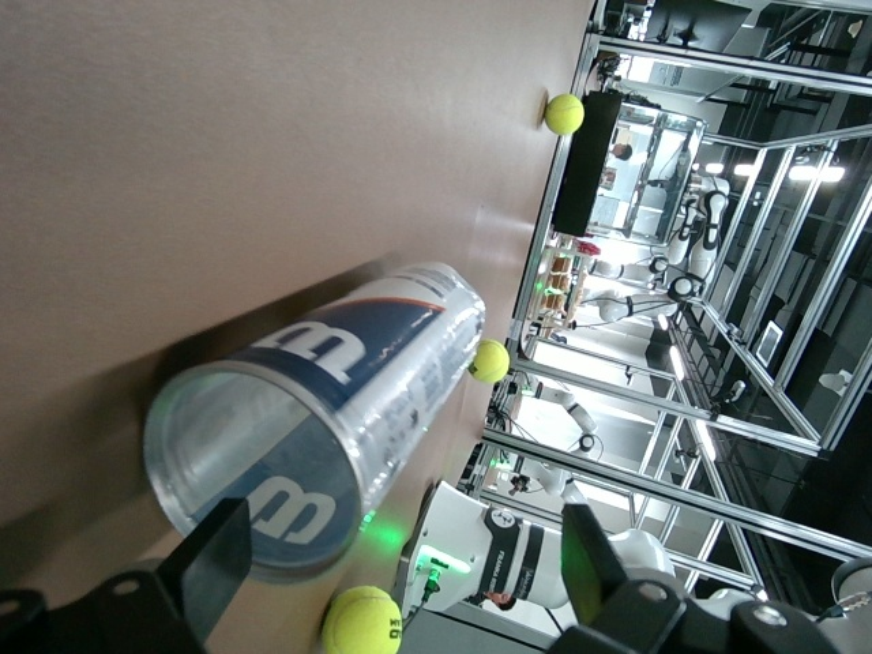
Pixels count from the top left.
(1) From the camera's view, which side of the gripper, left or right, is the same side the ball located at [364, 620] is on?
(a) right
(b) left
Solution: b
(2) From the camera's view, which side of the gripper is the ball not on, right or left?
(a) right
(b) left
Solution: a
